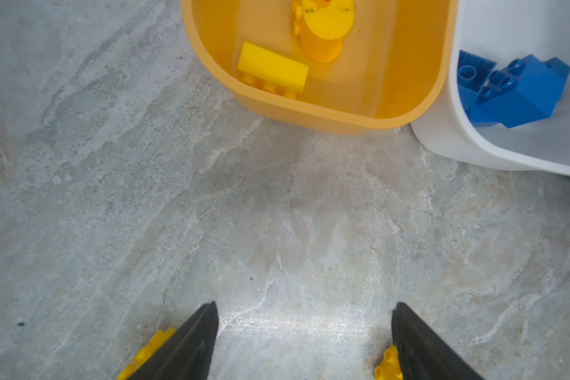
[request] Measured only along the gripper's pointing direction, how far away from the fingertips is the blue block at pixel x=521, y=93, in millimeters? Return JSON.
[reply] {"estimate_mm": 120}
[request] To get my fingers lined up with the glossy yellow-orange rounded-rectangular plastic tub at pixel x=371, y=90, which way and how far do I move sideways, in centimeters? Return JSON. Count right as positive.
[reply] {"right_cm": 6.4}
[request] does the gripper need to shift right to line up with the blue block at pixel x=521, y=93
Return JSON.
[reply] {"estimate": true}
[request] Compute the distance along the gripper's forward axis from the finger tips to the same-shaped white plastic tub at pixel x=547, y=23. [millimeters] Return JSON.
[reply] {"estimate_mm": 209}
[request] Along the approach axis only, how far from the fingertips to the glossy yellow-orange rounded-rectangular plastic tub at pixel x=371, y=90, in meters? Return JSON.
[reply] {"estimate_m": 0.153}
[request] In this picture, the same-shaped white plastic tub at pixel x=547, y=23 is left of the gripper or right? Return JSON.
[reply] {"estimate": "right"}
